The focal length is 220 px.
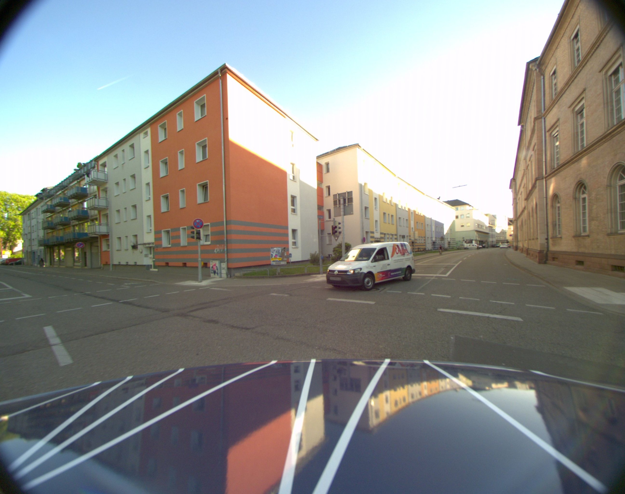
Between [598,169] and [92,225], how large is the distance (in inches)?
1716

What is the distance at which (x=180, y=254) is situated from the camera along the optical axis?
624 inches

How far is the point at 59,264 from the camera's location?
36.9 meters

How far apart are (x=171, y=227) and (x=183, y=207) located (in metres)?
1.68

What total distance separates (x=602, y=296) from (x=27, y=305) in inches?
771

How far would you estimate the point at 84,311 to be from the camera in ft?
22.6

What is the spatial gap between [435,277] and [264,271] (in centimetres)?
1012

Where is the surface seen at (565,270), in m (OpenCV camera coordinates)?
(13.83, 1.13, 12.06)

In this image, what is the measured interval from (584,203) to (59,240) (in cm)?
5278

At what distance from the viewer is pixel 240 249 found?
13.3 m

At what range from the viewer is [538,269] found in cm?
1319

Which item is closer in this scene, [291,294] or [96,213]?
[291,294]

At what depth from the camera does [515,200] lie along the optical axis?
42214mm

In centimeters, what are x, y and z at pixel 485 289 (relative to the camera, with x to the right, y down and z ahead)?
(645, 151, 825)

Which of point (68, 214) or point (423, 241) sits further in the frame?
point (423, 241)

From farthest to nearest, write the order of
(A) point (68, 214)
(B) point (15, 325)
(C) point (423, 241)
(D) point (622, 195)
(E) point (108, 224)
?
1. (C) point (423, 241)
2. (A) point (68, 214)
3. (E) point (108, 224)
4. (D) point (622, 195)
5. (B) point (15, 325)

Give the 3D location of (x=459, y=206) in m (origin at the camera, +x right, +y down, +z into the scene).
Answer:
(51.19, -15.13, 77.22)

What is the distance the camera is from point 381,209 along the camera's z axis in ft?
92.1

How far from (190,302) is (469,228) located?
8950 centimetres

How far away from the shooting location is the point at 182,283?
12749 mm

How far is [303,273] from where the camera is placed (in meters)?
13.4

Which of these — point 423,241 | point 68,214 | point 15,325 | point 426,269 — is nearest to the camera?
point 15,325

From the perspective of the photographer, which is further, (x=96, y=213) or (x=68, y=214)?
(x=68, y=214)
